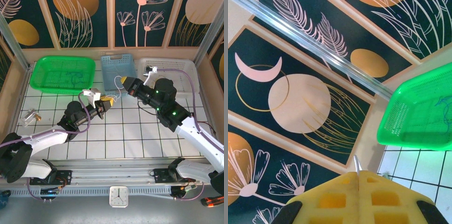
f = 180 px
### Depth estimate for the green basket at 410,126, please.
69.1 centimeters

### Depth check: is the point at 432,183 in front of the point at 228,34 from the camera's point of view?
yep

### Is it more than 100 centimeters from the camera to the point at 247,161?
nope

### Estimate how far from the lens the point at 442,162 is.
48.6 centimeters

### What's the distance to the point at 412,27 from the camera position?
55.0 centimeters

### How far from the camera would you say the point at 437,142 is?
53.0 centimeters

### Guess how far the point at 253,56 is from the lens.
73.8 centimeters

